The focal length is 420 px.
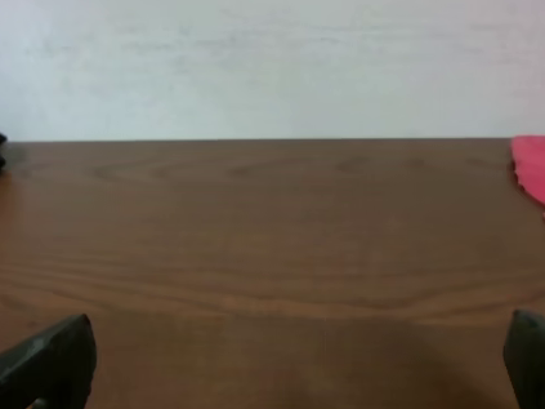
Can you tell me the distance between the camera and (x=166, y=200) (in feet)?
1.607

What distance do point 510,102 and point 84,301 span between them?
0.527 metres

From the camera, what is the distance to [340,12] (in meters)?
0.490

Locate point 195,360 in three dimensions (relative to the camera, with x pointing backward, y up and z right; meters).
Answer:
(-0.300, -0.110, -0.054)

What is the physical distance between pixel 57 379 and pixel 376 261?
0.316 meters

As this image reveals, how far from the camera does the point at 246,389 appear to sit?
27.7 centimetres

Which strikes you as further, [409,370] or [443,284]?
[443,284]

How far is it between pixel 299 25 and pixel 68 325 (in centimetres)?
48.8

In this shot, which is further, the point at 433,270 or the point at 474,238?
the point at 474,238

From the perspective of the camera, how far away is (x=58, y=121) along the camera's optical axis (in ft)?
2.125

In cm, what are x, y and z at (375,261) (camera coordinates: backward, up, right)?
(-37.1, -5.1, 9.3)

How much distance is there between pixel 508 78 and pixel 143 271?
47.3 cm

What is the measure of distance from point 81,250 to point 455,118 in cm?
46.9

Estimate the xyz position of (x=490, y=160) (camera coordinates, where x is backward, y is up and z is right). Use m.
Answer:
(-0.507, 0.055, 0.274)

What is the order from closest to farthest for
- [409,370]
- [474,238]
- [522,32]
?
1. [409,370]
2. [474,238]
3. [522,32]

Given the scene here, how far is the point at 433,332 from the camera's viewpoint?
0.983 feet

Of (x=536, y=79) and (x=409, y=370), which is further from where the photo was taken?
(x=536, y=79)

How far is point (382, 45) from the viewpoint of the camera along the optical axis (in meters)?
0.501

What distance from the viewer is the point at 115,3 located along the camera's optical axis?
0.536 metres

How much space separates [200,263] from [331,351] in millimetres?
152

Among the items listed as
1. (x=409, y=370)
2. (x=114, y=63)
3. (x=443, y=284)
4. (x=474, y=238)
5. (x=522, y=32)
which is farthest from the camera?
(x=114, y=63)

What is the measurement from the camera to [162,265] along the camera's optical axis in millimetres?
392

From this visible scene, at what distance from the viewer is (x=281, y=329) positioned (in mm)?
316
